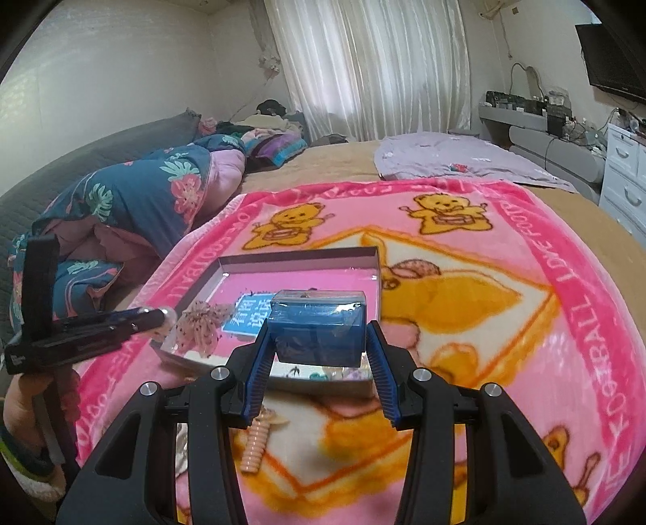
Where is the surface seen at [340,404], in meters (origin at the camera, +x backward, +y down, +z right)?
(-0.221, 0.139, 0.020)

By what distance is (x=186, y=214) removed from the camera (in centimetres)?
58.7

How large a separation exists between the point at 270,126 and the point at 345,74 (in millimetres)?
999

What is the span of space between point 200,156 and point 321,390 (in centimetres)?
76.1

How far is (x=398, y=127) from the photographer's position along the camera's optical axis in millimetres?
2268

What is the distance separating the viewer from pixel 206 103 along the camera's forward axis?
6.574 feet

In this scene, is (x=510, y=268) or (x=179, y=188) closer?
(x=510, y=268)

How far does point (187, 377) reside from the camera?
271mm

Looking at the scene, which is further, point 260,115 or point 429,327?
point 260,115

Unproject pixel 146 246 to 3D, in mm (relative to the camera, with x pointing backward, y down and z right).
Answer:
(-530, -50, -455)

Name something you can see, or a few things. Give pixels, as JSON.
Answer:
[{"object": "peach spiral tie", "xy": [256, 448]}, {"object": "small clear-topped blue box", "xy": [319, 327]}]

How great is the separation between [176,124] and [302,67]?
1473mm

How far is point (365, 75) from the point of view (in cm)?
197.2

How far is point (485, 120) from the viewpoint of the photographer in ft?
6.470

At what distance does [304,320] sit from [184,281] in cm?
47.6

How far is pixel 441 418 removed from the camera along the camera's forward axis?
52mm

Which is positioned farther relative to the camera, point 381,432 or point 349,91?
point 349,91

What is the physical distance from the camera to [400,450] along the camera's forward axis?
0.164 meters
